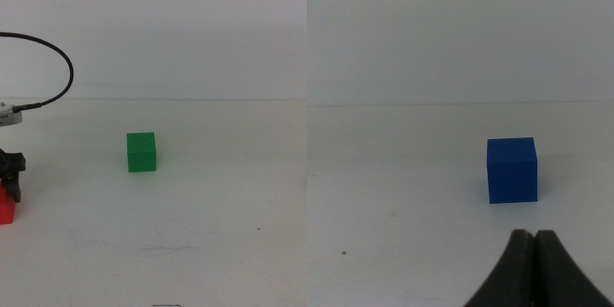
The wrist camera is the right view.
the depth at the blue cube @ (511, 169)? Reply in plain English.
Answer: Approximately 38.2 cm.
